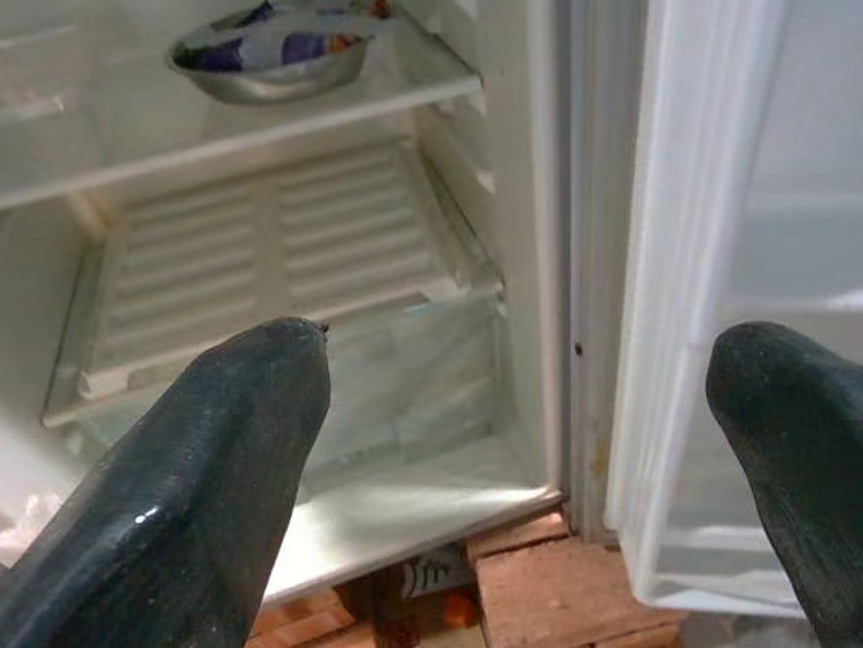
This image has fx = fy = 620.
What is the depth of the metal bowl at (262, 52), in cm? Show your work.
True size ≈ 14.1 cm
Edges: (172, 67), (376, 35)
Size in pixels = sqrt((376 - 172)^2 + (67 - 35)^2) = 206 px
Distance from the camera = focal length * true size / size in pixels = 620 * 14.1 / 206 = 42.4 cm
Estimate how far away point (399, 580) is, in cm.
84.7
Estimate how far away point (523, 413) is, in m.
0.646
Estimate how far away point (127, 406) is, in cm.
49.9
